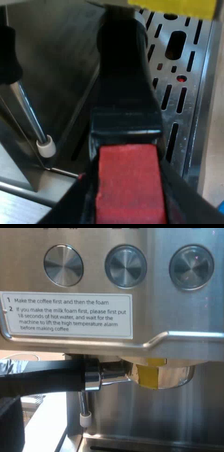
Q: Tell me which of the holder located at (x=169, y=373) and the printed instruction label located at (x=66, y=315) sits nearer to the lens.
A: the printed instruction label
Q: Which sits closer to the camera, point (x=112, y=381) or point (x=175, y=334), in this frame?
A: point (x=175, y=334)
Q: Given point (x=98, y=369) and point (x=193, y=236), return the one closer to the camera.
A: point (x=193, y=236)
Q: How far back from the lens is point (x=126, y=273)? Answer in m.
A: about 0.14 metres
Q: From the camera, how far is point (x=83, y=326)? Answer in m.
A: about 0.16 metres
Q: Judging from the image, how far is the printed instruction label located at (x=66, y=315) from point (x=112, y=381)? Answer in m.
A: about 0.09 metres
Q: Along the viewing direction, how far away is point (x=114, y=350)? Answer in m.
A: about 0.16 metres
